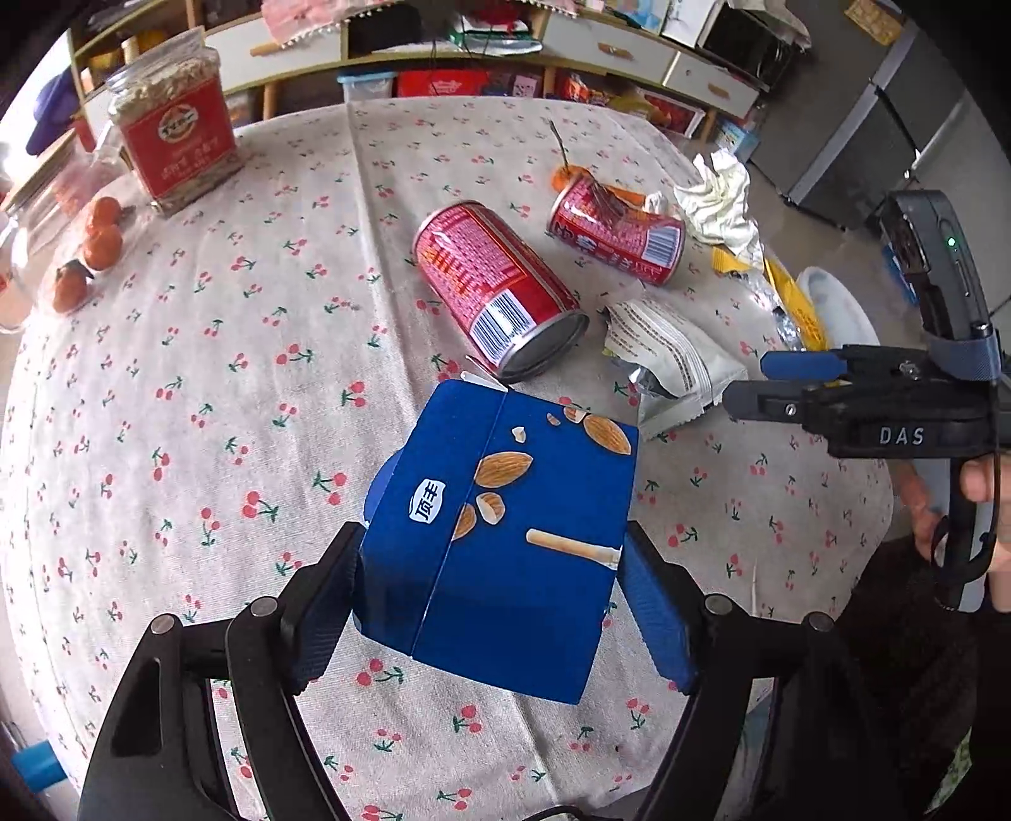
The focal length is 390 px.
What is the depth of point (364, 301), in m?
0.190
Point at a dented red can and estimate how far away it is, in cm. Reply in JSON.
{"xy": [510, 303], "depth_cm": 15.3}
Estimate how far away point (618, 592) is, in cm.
16.1
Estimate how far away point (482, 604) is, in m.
0.090
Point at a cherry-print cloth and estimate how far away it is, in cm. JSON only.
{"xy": [198, 429], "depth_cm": 15.1}
